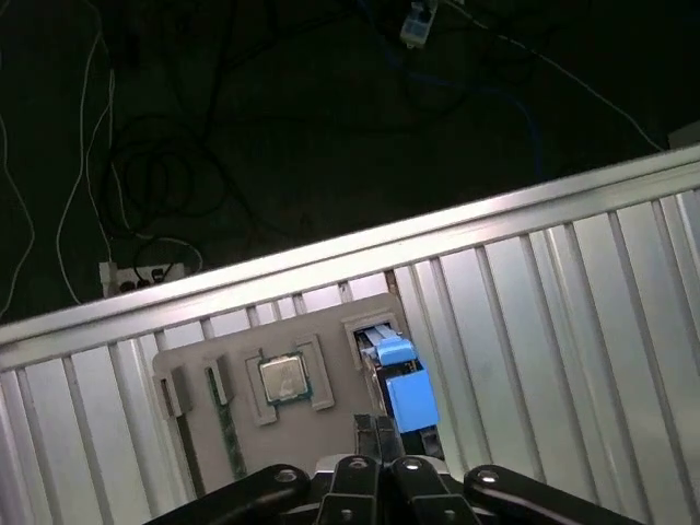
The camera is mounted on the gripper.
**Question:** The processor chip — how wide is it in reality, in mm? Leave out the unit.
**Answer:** 33

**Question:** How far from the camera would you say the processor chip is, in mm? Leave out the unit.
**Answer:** 341

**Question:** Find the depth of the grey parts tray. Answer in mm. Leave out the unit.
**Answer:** 341

